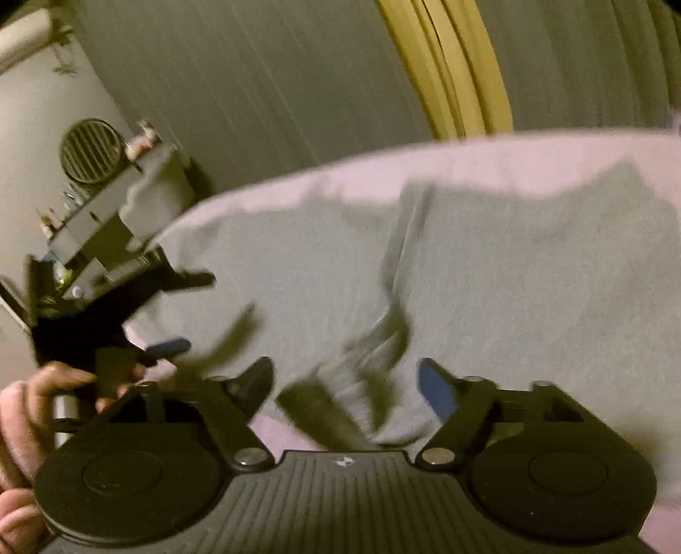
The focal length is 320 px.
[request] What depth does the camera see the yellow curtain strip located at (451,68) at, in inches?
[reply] Somewhere near 31.2 in.
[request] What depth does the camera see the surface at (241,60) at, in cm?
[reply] Somewhere near 99.1 cm.
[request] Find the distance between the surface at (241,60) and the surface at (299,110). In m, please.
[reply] 0.352 m
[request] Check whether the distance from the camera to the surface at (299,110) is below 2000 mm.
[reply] yep
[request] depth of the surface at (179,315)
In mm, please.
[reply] About 339 mm from the camera.
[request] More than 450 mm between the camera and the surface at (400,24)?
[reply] yep
